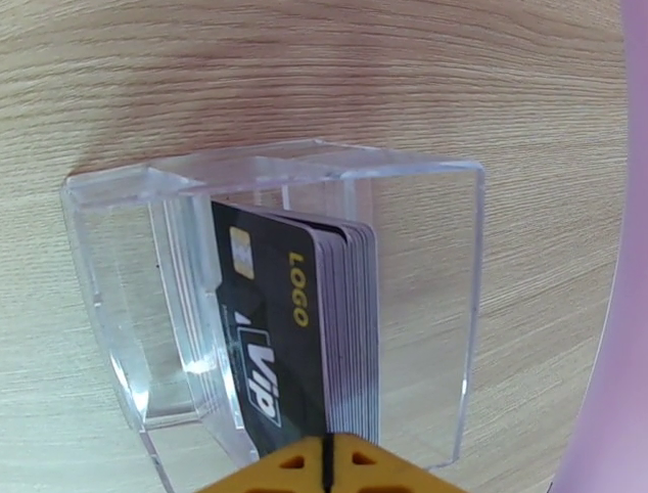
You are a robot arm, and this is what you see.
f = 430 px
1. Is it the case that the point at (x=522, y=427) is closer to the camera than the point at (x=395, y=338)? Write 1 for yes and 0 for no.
0
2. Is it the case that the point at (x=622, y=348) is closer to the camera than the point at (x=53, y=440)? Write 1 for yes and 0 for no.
0
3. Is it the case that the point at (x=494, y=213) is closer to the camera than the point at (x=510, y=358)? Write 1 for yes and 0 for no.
1
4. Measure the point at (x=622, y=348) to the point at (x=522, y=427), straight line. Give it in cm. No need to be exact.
13 cm
